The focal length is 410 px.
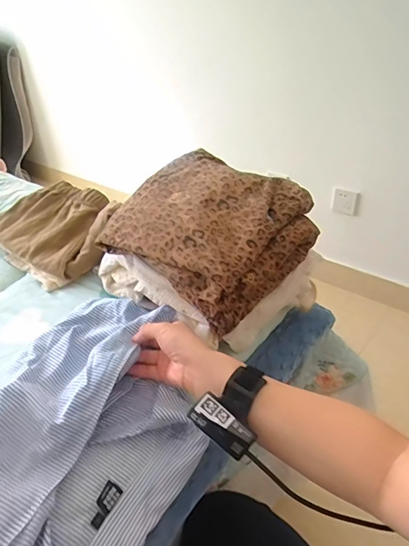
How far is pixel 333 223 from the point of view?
150.8 centimetres

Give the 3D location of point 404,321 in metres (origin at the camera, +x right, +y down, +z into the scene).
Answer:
(0.723, 0.177, 1.467)

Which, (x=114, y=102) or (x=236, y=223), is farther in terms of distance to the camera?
(x=114, y=102)

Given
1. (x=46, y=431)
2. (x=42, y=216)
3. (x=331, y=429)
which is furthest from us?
(x=42, y=216)

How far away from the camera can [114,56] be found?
1.749 metres

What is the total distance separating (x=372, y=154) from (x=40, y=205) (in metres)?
0.925

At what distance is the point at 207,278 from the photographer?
552mm

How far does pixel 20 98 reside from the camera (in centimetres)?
211.9

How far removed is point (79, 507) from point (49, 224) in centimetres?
56.8

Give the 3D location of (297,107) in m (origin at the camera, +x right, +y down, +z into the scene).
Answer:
(0.301, -0.536, 1.316)

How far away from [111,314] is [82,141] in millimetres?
1855

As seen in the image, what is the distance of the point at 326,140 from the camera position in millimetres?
1312

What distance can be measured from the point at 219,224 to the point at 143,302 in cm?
19.2

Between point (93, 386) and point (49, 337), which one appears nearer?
point (93, 386)

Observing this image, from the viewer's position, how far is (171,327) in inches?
19.52

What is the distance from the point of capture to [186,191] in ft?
2.158

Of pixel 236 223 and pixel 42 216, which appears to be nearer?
pixel 236 223

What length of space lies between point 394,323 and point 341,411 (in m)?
1.202

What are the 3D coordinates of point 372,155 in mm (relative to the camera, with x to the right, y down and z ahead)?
(494, -344, 1196)

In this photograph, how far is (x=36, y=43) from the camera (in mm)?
1932

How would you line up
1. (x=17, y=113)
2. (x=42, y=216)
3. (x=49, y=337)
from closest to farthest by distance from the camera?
1. (x=49, y=337)
2. (x=42, y=216)
3. (x=17, y=113)

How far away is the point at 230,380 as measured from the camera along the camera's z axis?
447mm

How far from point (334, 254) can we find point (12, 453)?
4.256 ft
